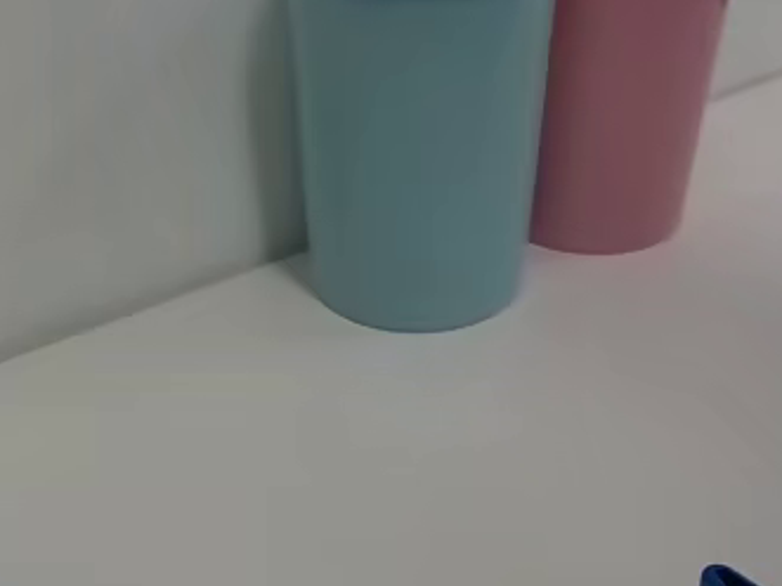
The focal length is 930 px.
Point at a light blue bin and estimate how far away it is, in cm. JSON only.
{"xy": [419, 86], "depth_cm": 51.7}
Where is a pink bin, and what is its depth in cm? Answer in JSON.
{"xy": [641, 8], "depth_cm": 58.3}
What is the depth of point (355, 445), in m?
0.53
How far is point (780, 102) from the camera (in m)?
0.91
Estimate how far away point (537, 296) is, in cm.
64.5
